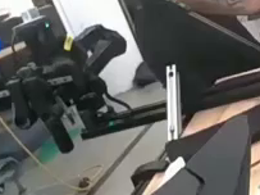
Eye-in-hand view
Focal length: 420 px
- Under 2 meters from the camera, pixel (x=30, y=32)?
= Yes.
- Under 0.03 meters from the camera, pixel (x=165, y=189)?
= No.
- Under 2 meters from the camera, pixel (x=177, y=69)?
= Yes.
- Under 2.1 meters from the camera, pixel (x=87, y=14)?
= No.
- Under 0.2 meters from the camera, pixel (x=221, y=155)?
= Yes.
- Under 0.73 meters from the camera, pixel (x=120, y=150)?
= No.
